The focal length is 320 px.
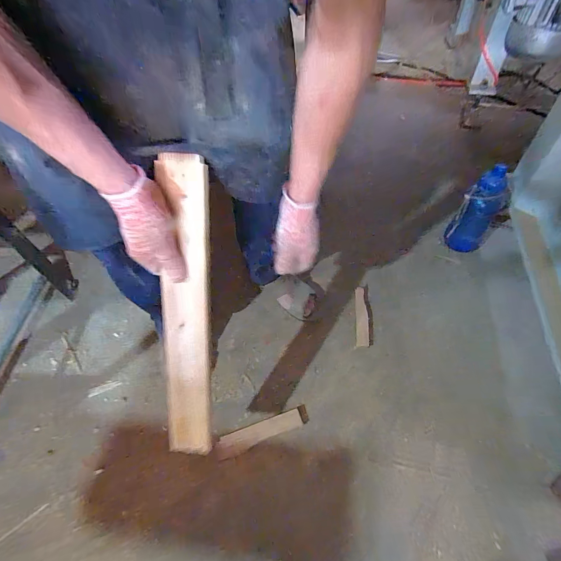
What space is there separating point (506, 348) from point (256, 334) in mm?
634

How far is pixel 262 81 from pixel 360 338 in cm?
58.7

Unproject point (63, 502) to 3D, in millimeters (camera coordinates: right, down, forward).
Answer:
(-435, 449, 611)

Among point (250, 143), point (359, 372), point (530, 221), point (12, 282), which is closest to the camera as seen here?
point (250, 143)

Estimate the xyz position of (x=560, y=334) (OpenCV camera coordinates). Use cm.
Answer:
(61.6, 12.3, 66.5)

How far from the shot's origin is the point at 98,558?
1.806 feet

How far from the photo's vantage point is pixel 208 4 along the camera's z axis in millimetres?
415

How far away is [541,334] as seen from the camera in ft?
2.309

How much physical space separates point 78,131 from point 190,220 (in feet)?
0.498

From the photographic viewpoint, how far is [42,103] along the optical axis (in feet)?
1.135

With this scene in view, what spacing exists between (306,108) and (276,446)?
2.060 ft

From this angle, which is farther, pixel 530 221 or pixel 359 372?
pixel 530 221

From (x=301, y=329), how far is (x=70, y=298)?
654mm

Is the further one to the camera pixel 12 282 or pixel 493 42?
pixel 493 42

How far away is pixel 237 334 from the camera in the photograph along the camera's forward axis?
83.0 centimetres

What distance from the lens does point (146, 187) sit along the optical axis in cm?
42.7

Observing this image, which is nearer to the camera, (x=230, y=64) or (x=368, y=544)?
(x=230, y=64)

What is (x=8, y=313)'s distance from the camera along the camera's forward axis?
35.82 inches

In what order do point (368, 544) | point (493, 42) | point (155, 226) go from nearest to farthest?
point (155, 226)
point (368, 544)
point (493, 42)

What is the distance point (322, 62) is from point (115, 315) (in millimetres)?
782

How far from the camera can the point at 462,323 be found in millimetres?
852

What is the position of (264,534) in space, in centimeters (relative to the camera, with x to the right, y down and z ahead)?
(-3.0, 49.0, 56.5)

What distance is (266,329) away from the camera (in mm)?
838
